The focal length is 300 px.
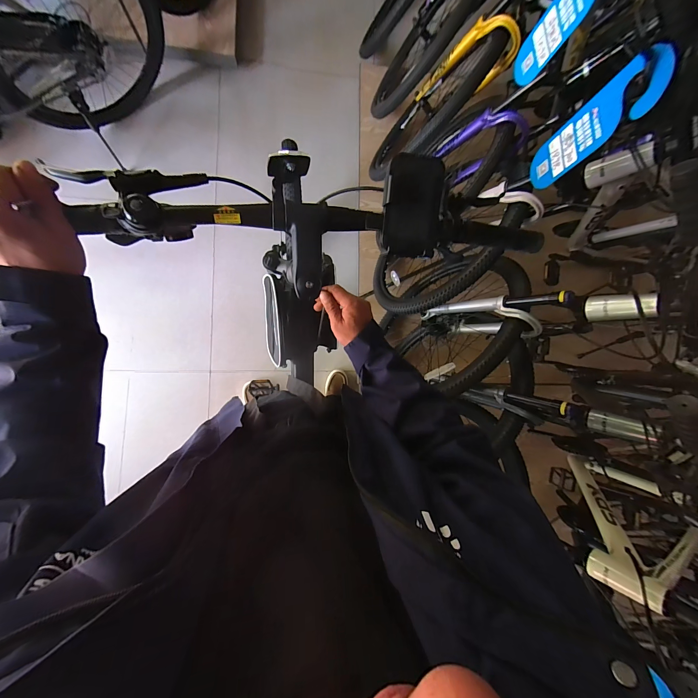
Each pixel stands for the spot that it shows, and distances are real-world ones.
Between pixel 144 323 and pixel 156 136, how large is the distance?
0.81 metres

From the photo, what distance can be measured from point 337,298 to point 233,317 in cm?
102.1

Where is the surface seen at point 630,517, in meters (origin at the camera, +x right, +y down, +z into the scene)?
(1.002, 0.599, 1.055)

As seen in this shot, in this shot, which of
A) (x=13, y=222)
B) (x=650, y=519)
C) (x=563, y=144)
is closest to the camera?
(x=13, y=222)

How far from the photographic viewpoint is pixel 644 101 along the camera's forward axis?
463mm

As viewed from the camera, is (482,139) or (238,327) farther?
(238,327)

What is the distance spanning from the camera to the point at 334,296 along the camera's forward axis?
52.9 centimetres

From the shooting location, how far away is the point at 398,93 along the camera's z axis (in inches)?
44.45

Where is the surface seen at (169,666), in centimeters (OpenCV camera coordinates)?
(-10.0, 17.6, 16.4)

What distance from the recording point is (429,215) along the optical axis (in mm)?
347

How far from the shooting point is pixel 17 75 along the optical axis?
0.94 meters

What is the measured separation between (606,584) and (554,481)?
800mm

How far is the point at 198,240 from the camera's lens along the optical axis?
135.2cm

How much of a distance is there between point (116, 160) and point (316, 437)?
1529mm

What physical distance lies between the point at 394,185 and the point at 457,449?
33.4cm

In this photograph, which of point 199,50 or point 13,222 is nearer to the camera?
point 13,222

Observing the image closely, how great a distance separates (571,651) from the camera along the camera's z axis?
17.2 centimetres

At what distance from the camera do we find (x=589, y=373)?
3.793 ft

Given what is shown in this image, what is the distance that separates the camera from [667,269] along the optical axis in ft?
1.44

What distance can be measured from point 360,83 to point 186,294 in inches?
49.97

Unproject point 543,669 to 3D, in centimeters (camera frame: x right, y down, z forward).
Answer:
(10.6, 17.5, 16.2)

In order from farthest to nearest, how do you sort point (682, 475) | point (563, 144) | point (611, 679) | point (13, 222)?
point (563, 144) → point (682, 475) → point (13, 222) → point (611, 679)

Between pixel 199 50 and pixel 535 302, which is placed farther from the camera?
pixel 199 50
